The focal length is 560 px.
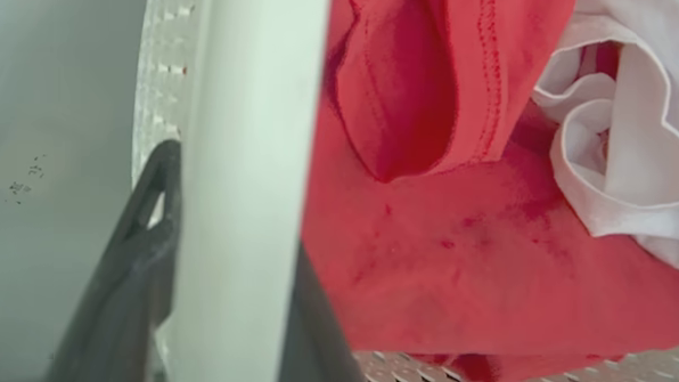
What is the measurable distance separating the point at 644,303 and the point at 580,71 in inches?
3.26

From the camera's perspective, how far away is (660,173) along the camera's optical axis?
20.8cm

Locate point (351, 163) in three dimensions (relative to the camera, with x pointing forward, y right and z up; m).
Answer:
(0.175, 0.003, 0.008)

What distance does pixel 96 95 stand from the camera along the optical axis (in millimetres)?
339

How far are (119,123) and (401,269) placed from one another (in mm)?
247

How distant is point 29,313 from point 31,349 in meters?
0.026

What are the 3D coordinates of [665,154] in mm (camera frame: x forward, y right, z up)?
(206, 103, 13)

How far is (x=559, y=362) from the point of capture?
21.7 cm

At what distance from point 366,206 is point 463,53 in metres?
0.053

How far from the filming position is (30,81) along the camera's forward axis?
0.311 m

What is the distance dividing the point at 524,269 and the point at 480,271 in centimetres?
1.7

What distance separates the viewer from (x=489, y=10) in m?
0.165

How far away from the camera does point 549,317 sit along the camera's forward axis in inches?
7.85

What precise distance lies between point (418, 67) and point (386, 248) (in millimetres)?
55

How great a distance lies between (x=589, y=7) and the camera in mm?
208

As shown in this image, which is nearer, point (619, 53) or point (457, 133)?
point (457, 133)

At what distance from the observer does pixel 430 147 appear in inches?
6.68

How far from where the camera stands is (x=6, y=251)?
323 mm

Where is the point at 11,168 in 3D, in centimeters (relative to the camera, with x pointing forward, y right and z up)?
(31.4, -20.3, 1.2)
